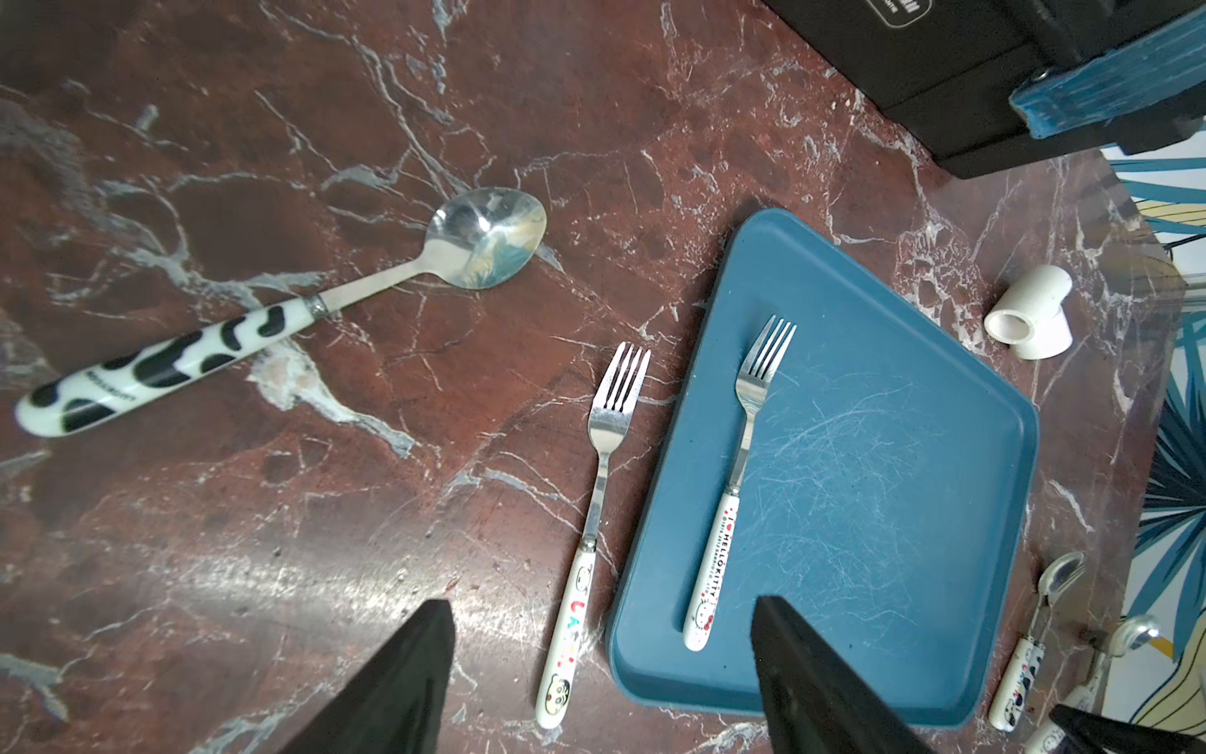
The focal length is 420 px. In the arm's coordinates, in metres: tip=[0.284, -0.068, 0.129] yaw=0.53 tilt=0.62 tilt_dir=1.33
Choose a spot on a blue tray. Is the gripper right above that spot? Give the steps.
Blue tray: pixel (885, 488)
Where the gripper would land: (492, 482)
Offset right in the picture ~ 0.277 m
Offset up in the picture ~ -0.034 m
Picture right, in the arm's axes = (cos(yaw), sin(yaw)) = (cos(0.53), sin(0.53)) = (0.863, 0.506)
Picture up, in the arm's axes = (-sin(yaw), cos(yaw)) = (-0.506, 0.863)
Move = offset right * picture right + offset up * picture up = 0.277 * (0.863, 0.506) + (-0.034) * (-0.506, 0.863) = (0.256, 0.111) m
Goal = tip + move = (0.284, -0.068) + (0.256, 0.111) = (0.540, 0.043) m
Distance to move = sqrt(0.256**2 + 0.111**2) = 0.279 m
Lined up (within 0.02 m)? 0.279 >= 0.02, so no
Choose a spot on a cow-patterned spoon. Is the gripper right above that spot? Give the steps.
Cow-patterned spoon: pixel (487, 226)
Where the gripper would land: (492, 482)
Offset right in the picture ~ -0.008 m
Offset up in the picture ~ 0.102 m
Picture right, in the arm's axes = (cos(yaw), sin(yaw)) = (cos(0.53), sin(0.53)) = (0.863, 0.506)
Picture up, in the arm's axes = (-sin(yaw), cos(yaw)) = (-0.506, 0.863)
Move = offset right * picture right + offset up * picture up = -0.008 * (0.863, 0.506) + 0.102 * (-0.506, 0.863) = (-0.059, 0.084) m
Goal = tip + move = (0.284, -0.068) + (-0.059, 0.084) = (0.225, 0.016) m
Distance to move = sqrt((-0.059)**2 + 0.084**2) = 0.103 m
Lined up (within 0.02 m)? 0.103 >= 0.02, so no
